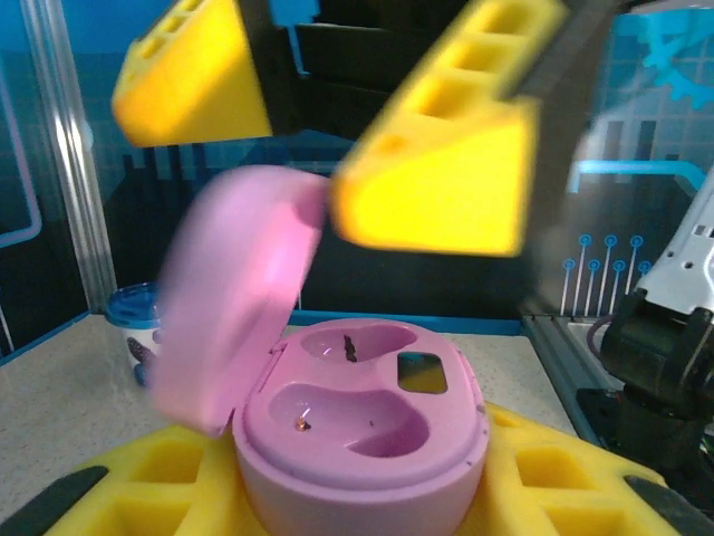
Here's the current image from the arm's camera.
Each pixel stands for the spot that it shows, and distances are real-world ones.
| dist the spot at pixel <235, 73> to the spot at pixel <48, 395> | 51.8 cm |
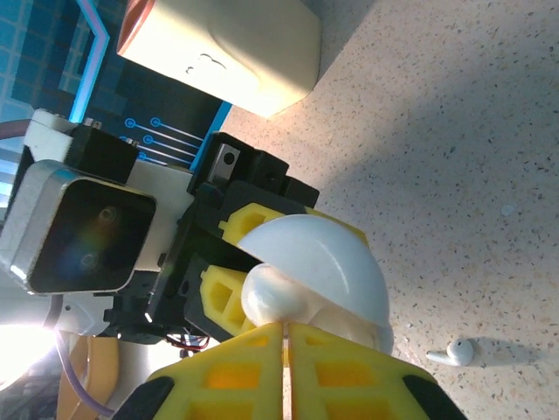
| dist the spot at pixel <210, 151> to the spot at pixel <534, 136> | 21.3 cm |
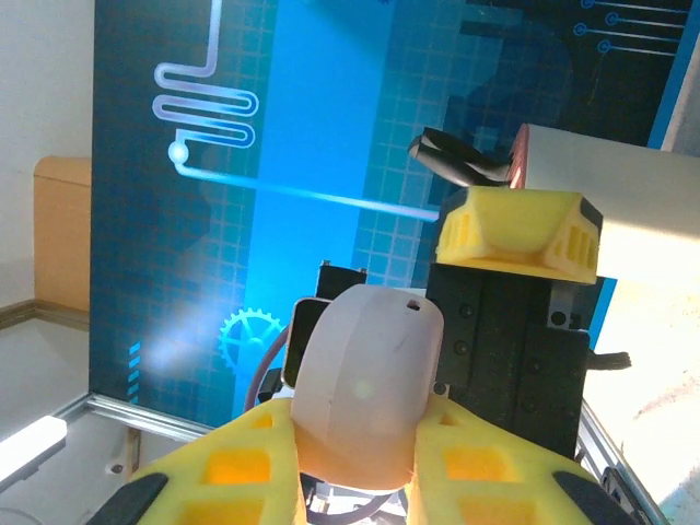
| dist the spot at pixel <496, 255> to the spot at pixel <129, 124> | 84.7 cm |
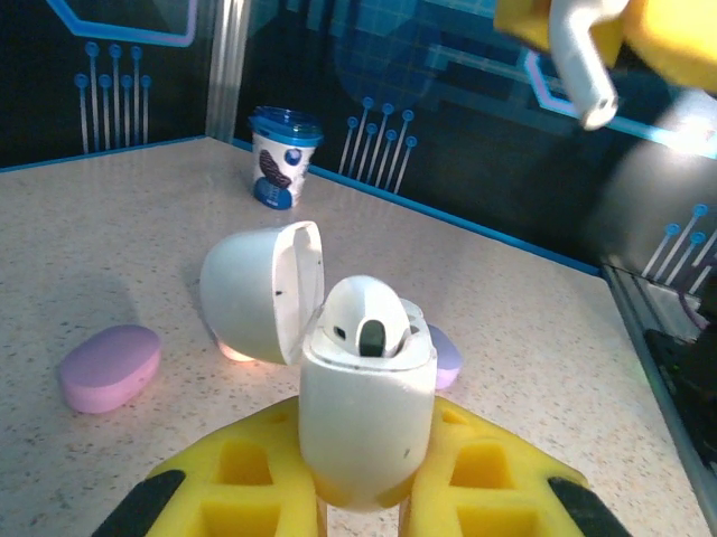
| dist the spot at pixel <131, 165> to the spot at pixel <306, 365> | 61.9 cm |
